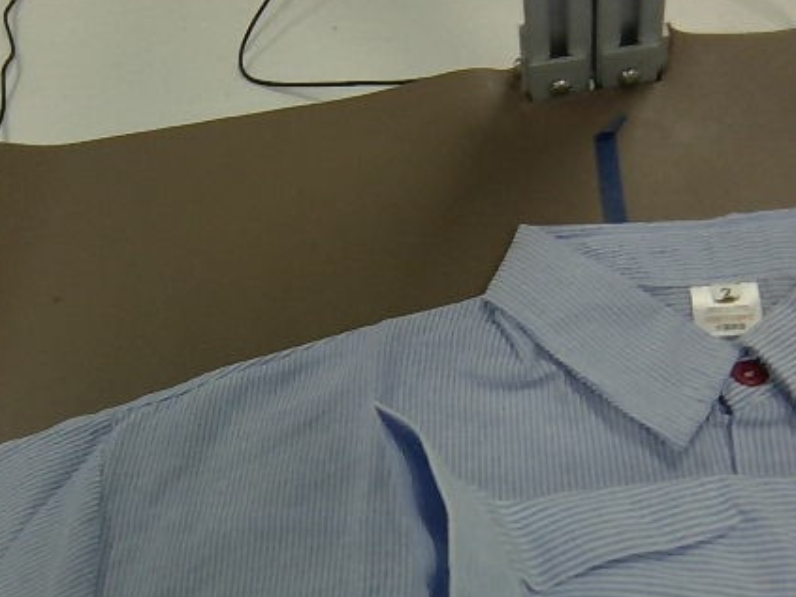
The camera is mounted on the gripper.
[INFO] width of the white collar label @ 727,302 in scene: 2.7 centimeters
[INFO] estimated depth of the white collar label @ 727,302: 35.5 centimeters
